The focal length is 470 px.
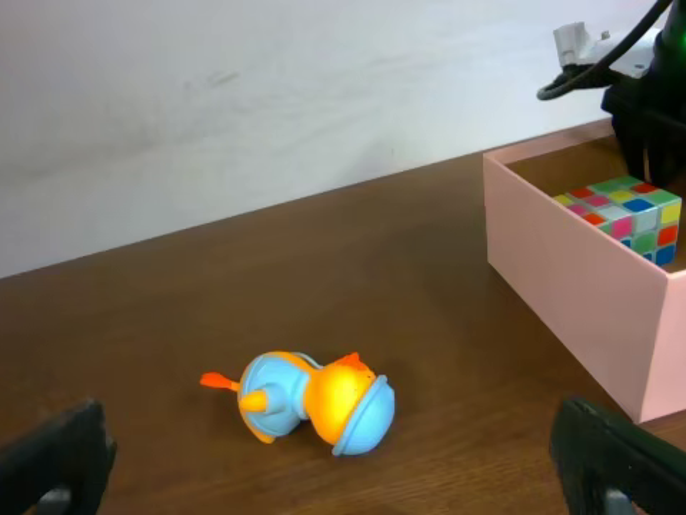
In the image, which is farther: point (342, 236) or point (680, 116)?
point (342, 236)

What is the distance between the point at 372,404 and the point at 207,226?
0.426 m

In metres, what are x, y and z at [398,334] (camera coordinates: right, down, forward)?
(0.043, 0.059, 0.361)

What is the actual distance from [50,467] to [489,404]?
262mm

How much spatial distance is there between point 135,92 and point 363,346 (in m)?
0.413

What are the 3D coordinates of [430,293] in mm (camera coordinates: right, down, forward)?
(74, 31, 393)

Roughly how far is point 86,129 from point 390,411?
19.74 inches

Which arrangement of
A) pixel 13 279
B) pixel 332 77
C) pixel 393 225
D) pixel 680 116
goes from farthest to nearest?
pixel 13 279 > pixel 332 77 > pixel 393 225 > pixel 680 116

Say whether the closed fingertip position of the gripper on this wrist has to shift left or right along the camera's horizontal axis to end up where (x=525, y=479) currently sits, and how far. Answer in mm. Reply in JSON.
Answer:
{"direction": "right", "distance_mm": 98}

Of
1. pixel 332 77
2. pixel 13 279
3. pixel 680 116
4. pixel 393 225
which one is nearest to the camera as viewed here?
pixel 680 116

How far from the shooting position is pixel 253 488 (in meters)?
0.275

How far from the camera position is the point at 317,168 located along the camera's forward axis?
61.6cm

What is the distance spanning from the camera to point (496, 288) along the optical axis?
38.2 cm

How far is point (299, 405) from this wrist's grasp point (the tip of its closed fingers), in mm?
190

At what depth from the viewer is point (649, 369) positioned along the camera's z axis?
0.234 meters

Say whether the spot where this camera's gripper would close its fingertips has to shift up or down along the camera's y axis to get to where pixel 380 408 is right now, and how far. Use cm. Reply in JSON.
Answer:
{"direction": "down", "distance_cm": 5.2}

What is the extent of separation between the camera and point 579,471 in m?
0.086

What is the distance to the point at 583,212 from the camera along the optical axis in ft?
1.144

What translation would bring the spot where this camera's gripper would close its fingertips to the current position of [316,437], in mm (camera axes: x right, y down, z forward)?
(-15, 81, 201)

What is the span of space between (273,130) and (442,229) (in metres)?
0.254

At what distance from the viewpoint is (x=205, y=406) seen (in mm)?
340

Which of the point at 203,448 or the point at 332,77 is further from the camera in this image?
the point at 332,77

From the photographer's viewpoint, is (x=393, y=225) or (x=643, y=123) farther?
(x=393, y=225)

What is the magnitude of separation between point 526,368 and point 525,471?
75mm

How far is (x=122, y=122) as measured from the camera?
21.81 inches

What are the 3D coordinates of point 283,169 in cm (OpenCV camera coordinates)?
(-7.8, -11.6, 61.1)

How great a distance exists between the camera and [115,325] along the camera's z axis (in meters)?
0.462
